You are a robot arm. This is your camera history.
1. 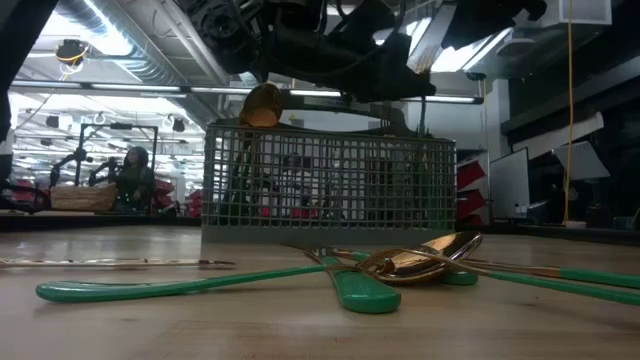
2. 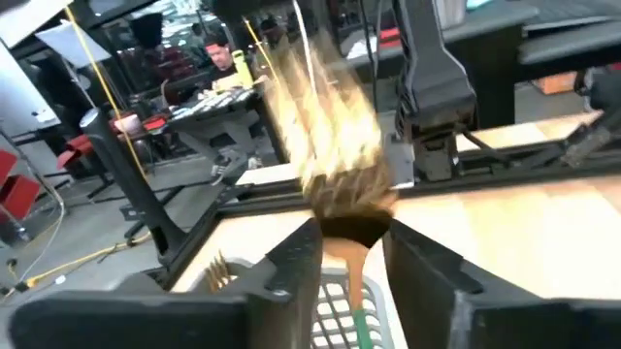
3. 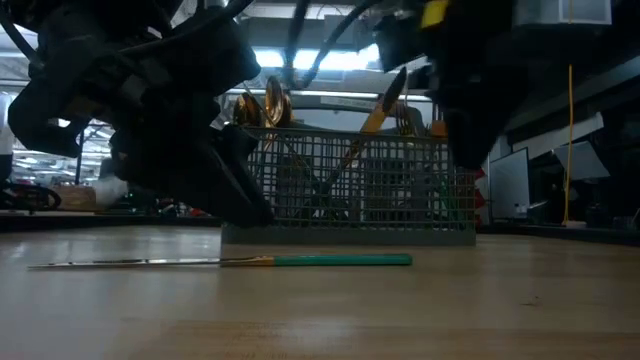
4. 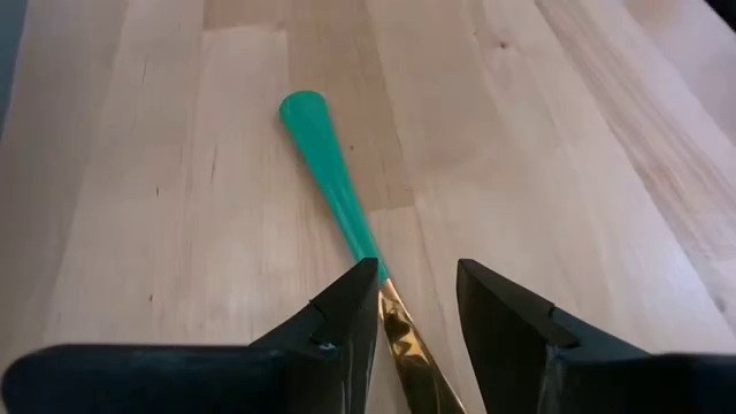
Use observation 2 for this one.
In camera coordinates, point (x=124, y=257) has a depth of 2.41 meters.
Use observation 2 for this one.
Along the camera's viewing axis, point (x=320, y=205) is 0.10 meters out.
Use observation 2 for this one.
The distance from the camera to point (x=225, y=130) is 2.62 meters.
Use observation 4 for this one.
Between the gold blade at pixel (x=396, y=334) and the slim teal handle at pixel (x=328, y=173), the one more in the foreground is the gold blade.
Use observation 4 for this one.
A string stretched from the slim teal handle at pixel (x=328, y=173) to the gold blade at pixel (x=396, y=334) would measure 0.07 meters.
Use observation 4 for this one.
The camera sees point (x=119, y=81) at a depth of 0.19 meters.
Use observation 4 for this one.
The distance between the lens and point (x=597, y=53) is 0.19 meters.
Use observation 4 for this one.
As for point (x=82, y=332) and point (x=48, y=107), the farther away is point (x=48, y=107).
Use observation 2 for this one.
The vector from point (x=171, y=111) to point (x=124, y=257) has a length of 1.18 meters.
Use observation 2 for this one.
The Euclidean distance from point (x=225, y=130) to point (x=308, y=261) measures 2.68 meters.
